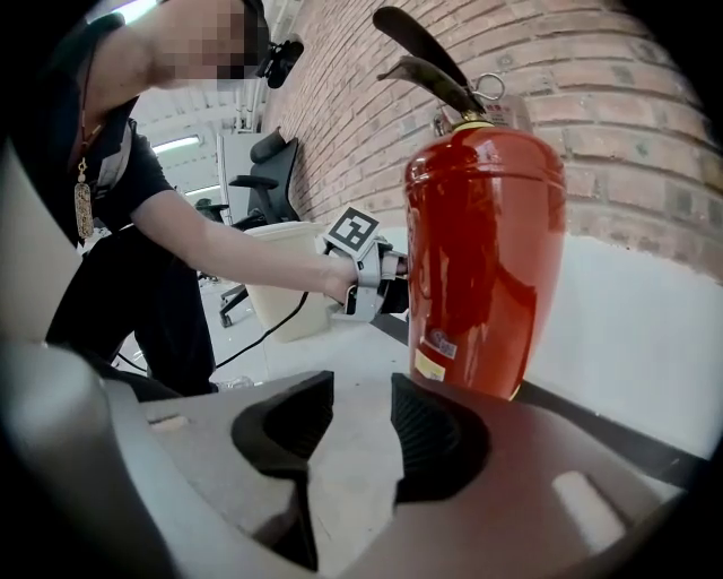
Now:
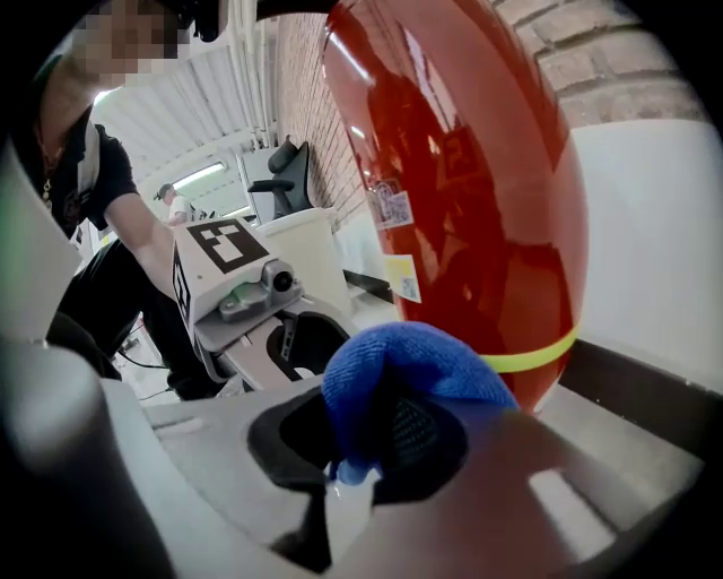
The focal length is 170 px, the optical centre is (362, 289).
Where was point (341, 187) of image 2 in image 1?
[327, 196]
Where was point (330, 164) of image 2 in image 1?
[318, 169]
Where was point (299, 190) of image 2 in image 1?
[281, 189]
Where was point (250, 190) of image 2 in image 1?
[232, 182]
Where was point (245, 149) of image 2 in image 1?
[225, 126]
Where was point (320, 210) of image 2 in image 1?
[309, 224]
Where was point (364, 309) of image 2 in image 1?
[338, 323]
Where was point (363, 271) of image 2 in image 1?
hidden
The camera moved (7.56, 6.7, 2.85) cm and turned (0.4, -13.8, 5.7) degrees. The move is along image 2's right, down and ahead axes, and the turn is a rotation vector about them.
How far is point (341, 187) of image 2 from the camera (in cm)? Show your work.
Same point in image 1: (327, 196)
Lens distortion: too large to triangulate
Depth by eye ≈ 79.0 cm
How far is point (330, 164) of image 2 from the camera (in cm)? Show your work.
Same point in image 1: (318, 169)
Lens distortion: too large to triangulate
Depth by eye ≈ 80.0 cm
